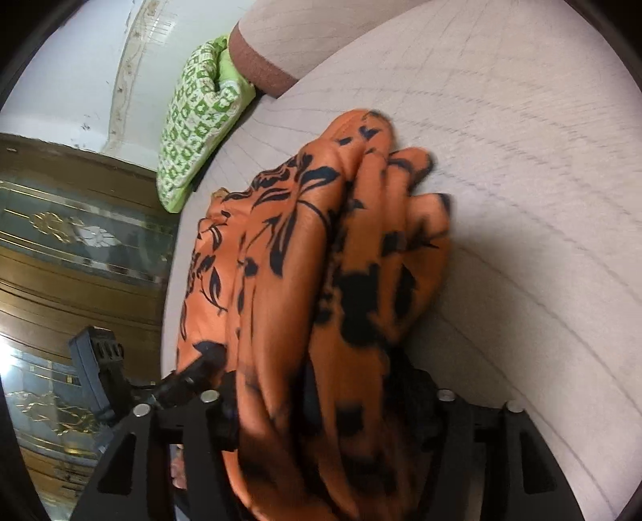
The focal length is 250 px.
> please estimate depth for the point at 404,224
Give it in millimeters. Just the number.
101
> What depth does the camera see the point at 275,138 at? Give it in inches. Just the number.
11.4
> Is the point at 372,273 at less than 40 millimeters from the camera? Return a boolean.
False
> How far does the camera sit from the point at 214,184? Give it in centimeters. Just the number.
47.4
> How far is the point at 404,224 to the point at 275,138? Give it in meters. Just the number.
0.273
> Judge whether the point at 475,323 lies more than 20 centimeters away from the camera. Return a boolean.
False
